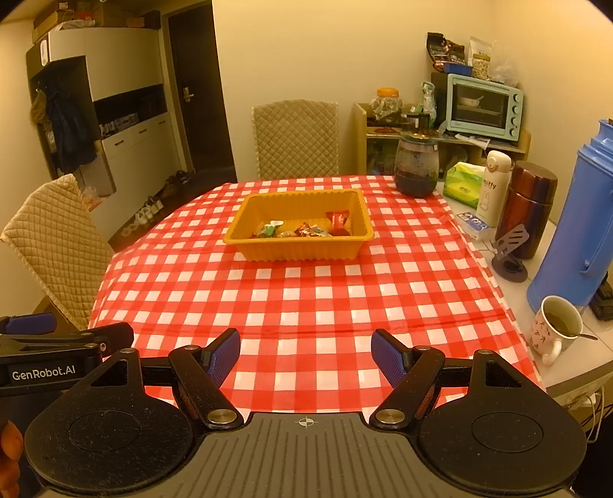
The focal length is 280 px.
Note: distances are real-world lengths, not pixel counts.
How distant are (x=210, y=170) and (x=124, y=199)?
1.344 m

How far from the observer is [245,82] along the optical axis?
1.349m

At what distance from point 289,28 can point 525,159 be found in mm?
1431

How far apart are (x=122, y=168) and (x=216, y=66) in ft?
5.023

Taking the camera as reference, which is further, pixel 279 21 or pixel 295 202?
pixel 279 21

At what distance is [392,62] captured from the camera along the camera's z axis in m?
1.223

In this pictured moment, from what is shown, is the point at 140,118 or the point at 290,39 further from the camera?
the point at 140,118

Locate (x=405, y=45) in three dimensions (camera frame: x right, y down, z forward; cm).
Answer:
(54.2, -119.5, 115.0)

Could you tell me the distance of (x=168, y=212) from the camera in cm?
255.0

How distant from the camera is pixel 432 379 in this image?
72 millimetres

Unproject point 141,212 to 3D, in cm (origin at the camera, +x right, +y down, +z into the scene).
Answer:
(-155.6, -49.6, 235.3)

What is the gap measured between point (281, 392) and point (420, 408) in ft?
1.028

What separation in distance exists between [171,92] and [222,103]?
2.119 feet

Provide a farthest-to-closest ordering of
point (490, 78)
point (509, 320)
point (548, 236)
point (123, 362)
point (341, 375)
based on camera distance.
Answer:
point (490, 78) → point (548, 236) → point (509, 320) → point (341, 375) → point (123, 362)

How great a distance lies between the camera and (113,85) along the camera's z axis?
5.711 feet

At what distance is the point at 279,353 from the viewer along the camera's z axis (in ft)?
1.279

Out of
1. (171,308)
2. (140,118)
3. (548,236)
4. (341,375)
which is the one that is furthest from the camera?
(140,118)

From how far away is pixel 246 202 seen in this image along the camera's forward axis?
0.636 meters

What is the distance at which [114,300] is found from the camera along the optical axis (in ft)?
1.624

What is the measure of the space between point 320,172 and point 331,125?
252 mm

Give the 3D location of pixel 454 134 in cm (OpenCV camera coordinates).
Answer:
(73.2, -64.2, 117.3)

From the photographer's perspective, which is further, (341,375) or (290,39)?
(290,39)

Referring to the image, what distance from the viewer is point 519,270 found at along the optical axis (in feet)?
1.552
